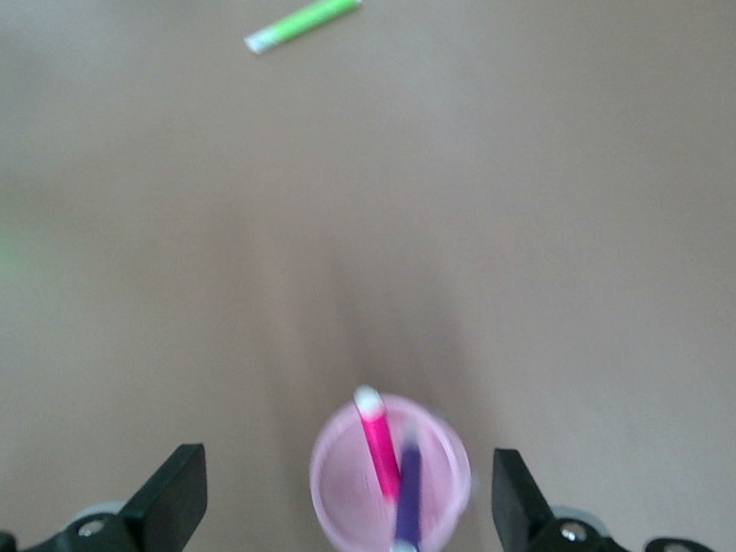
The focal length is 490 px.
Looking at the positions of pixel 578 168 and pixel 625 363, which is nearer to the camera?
pixel 625 363

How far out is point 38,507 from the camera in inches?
17.79

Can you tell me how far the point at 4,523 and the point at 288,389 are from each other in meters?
0.299

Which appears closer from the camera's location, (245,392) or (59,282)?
(245,392)

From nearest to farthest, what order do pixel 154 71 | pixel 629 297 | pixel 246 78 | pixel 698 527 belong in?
pixel 698 527 < pixel 629 297 < pixel 246 78 < pixel 154 71

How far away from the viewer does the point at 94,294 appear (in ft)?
1.679

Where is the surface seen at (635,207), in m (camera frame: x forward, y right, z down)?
(0.381, 0.214, -0.055)

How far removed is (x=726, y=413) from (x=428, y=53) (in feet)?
1.321

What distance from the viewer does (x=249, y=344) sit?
0.442 metres

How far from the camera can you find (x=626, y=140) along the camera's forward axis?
1.315ft

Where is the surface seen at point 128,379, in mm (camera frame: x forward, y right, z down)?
(467, -227, 98)

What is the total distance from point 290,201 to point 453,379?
0.756 ft

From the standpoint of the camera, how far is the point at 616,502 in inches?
12.73

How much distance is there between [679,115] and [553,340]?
0.219m

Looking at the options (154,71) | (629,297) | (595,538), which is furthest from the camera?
(154,71)

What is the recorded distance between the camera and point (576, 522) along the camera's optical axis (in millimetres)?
104

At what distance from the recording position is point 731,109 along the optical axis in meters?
0.384

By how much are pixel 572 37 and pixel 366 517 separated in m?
0.443

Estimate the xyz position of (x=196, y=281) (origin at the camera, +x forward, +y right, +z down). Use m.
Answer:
(0.480, -0.167, 0.005)

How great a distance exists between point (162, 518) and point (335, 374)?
290mm

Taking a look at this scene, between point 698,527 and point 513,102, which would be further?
point 513,102

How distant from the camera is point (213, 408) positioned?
1.416ft

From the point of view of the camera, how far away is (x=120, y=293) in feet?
1.647
